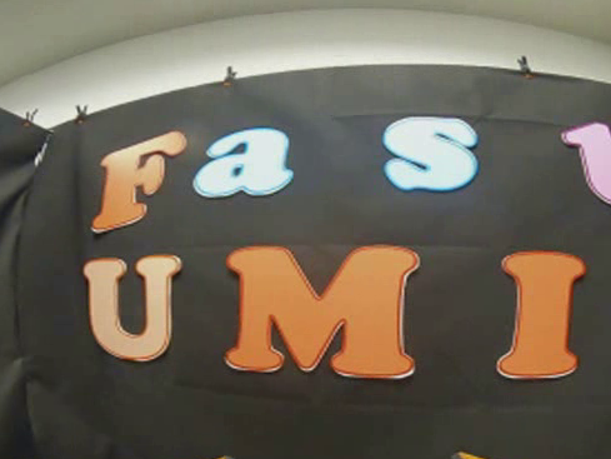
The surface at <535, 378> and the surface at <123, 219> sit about 40.2 inches from each other.
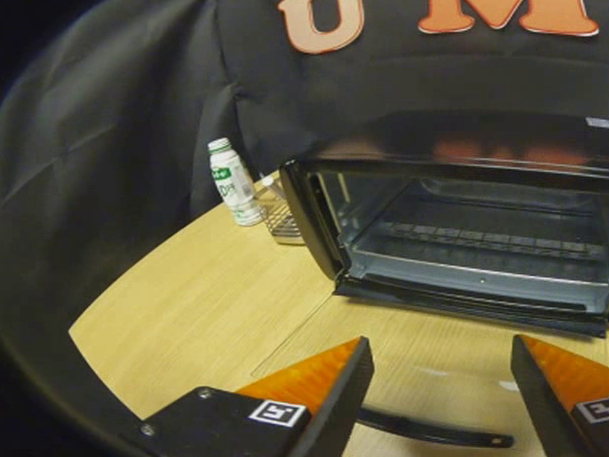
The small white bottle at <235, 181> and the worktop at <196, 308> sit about 10.0 inches from each other.
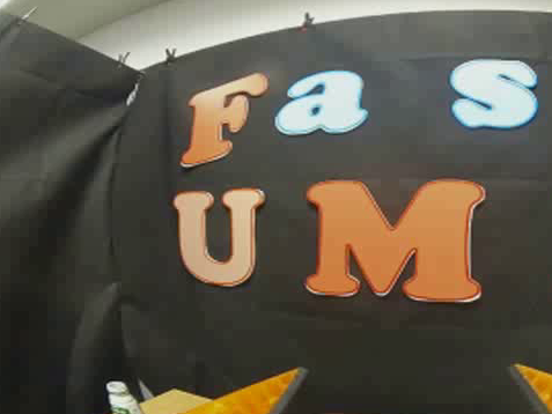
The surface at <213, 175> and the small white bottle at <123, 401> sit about 26.7 inches from each other.
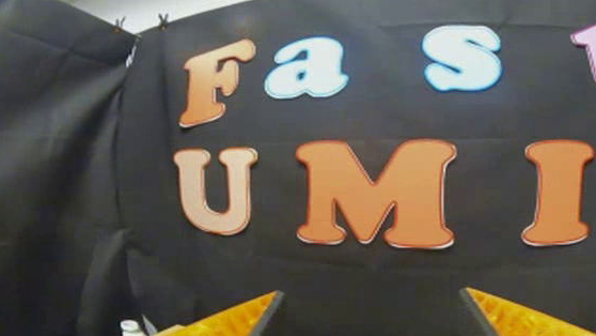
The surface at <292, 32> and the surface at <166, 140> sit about 22.4 inches from each other.
